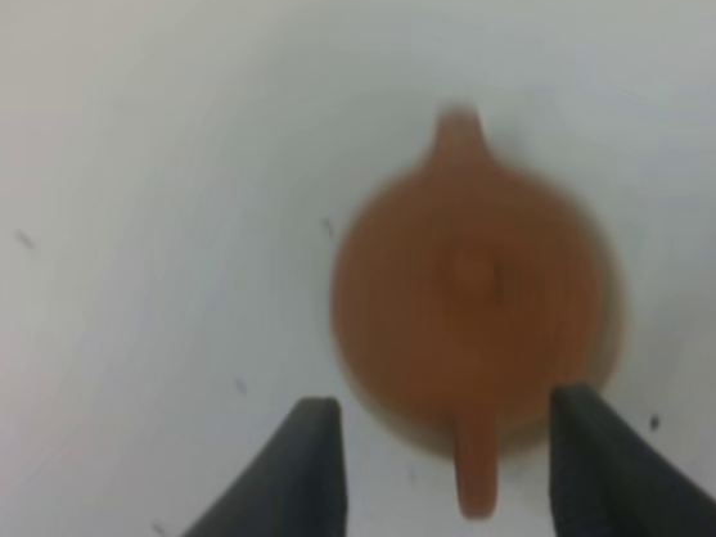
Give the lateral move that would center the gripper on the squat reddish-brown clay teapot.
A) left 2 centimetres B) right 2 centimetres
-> B) right 2 centimetres
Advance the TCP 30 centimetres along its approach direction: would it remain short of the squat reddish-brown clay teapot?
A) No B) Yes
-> A) No
